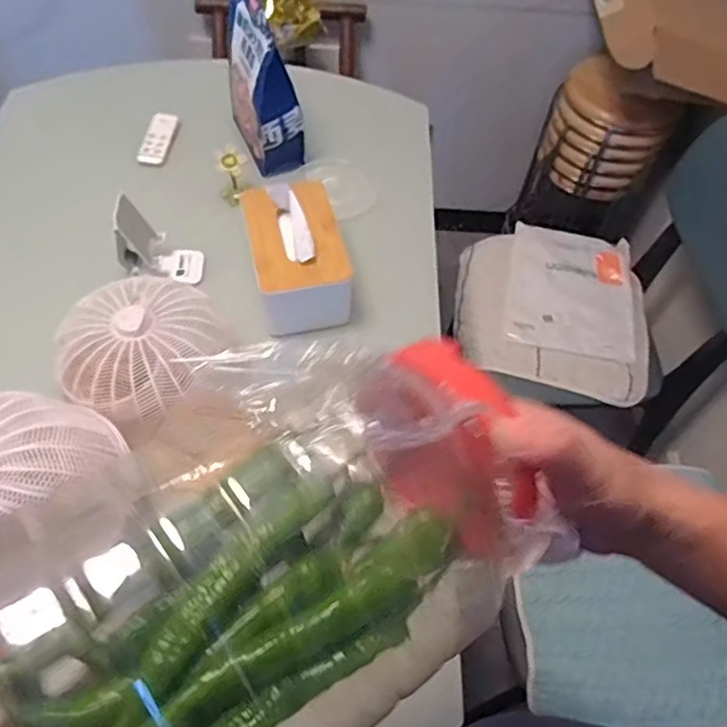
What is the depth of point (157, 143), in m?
1.049
